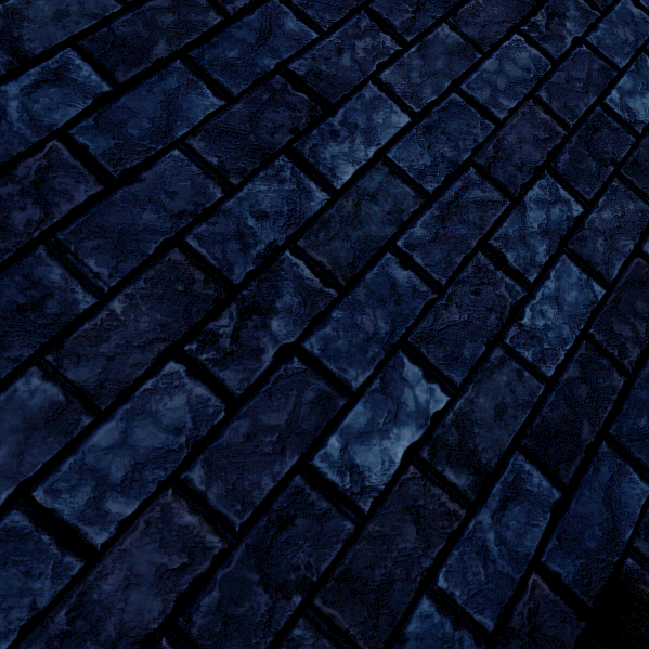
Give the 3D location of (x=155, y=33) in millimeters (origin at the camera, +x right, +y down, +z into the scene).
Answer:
(-449, -775, 947)

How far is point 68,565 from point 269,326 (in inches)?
23.2

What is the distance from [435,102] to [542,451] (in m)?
1.03

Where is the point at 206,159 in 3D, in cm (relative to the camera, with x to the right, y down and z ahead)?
(-30, -41, 89)

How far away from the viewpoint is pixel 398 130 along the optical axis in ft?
3.29

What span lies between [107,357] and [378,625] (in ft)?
2.62

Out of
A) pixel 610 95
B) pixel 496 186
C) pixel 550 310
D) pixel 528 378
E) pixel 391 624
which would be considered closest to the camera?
pixel 391 624

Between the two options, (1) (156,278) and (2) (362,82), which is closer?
(1) (156,278)

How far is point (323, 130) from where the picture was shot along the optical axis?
3.16ft

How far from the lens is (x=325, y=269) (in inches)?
34.2

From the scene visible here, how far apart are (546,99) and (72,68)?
54.2 inches

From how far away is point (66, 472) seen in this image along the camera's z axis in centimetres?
68

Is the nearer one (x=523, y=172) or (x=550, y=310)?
(x=550, y=310)

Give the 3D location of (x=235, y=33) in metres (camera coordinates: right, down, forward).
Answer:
(-0.25, -0.81, 0.99)

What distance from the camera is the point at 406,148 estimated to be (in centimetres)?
99

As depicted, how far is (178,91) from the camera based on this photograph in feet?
3.01

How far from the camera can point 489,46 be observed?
1.14 meters

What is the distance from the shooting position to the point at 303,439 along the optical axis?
0.77m

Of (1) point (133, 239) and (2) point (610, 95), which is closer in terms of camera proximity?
(1) point (133, 239)

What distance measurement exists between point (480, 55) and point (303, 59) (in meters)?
0.58

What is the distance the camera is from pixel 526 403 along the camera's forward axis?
0.87 m

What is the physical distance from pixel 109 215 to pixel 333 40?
82 centimetres

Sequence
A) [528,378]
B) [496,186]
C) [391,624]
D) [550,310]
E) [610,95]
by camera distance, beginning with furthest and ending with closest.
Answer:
[610,95] > [496,186] > [550,310] > [528,378] > [391,624]
